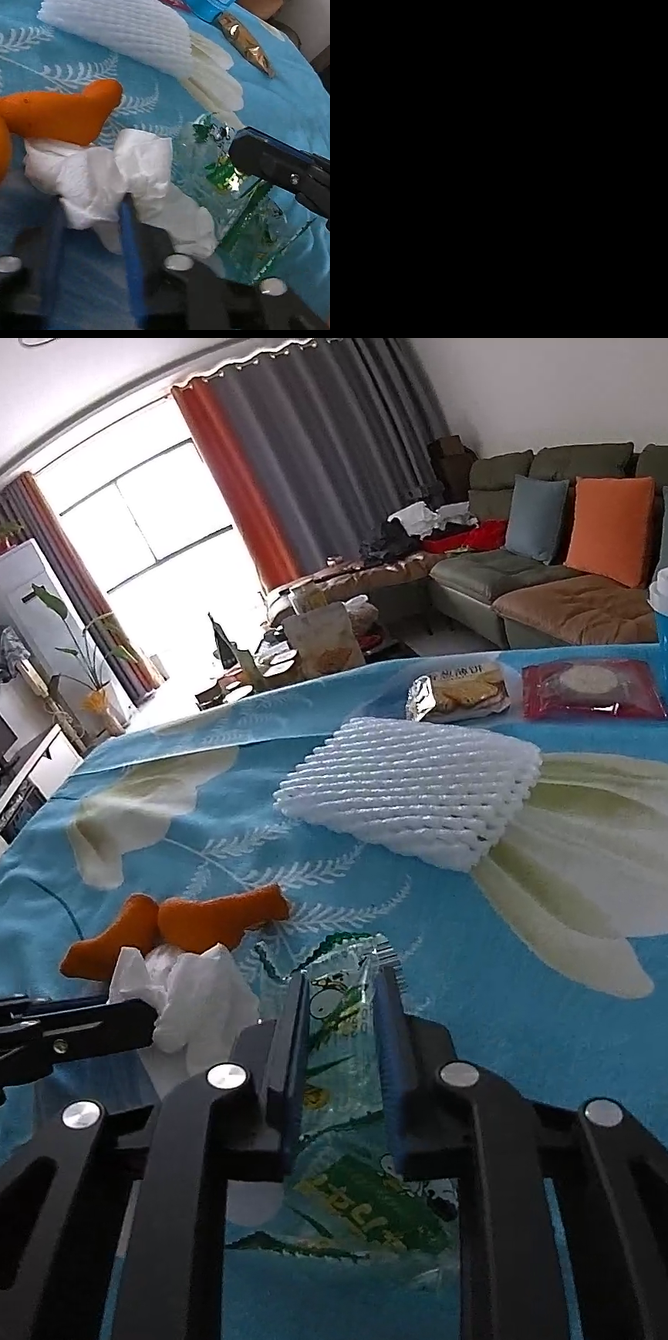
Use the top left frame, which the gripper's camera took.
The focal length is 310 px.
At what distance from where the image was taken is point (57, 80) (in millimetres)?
145

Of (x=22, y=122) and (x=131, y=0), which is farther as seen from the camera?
(x=131, y=0)

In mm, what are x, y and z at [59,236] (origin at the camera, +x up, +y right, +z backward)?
(-22, -31, -89)

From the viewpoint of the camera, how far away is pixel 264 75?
0.340 meters

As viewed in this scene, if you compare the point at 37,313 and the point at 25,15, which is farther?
the point at 25,15

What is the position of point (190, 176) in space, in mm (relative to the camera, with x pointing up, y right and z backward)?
(-6, 13, -162)

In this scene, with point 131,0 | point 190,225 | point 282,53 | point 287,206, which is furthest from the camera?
point 282,53

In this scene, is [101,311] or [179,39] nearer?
[101,311]

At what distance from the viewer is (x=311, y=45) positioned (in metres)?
1.346

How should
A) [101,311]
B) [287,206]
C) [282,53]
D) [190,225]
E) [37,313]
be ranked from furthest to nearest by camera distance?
[282,53] > [287,206] > [190,225] > [101,311] > [37,313]

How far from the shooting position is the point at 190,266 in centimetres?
8.2

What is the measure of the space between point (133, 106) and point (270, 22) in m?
1.198

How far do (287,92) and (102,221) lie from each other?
0.327 meters

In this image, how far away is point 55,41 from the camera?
0.154 metres

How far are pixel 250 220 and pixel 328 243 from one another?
134 millimetres

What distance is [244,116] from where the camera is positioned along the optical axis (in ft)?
0.830

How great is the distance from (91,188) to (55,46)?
0.092m

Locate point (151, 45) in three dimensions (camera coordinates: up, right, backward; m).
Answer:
(0.077, -0.007, -0.193)

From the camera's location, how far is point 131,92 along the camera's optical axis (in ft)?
0.574

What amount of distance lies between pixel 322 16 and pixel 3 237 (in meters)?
1.577

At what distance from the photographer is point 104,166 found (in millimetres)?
113

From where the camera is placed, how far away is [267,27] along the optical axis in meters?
0.496

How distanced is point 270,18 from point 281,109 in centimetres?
95.2
